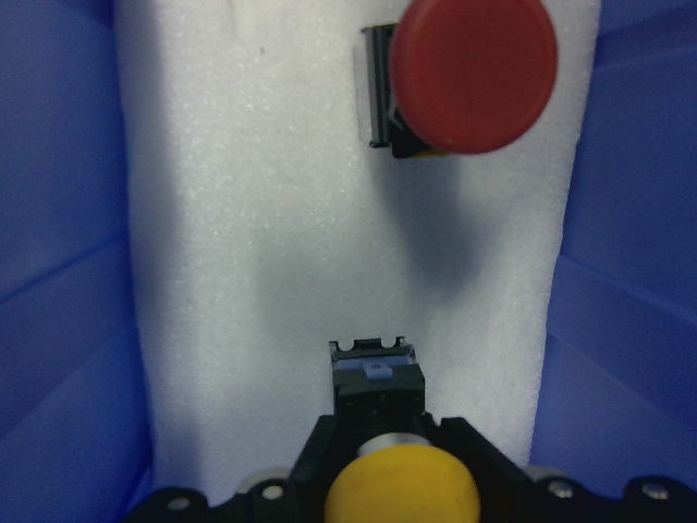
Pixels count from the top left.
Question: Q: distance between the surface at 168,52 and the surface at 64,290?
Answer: 87 millimeters

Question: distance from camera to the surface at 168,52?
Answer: The camera is 174 millimeters from the surface at 168,52.

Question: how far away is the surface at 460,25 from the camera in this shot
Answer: That's 106 millimeters.

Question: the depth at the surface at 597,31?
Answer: About 185 millimeters.

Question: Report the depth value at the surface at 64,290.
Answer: That's 146 millimeters.

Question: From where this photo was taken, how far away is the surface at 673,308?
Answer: That's 146 millimeters.

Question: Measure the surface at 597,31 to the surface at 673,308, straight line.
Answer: Roughly 106 millimeters in a straight line.

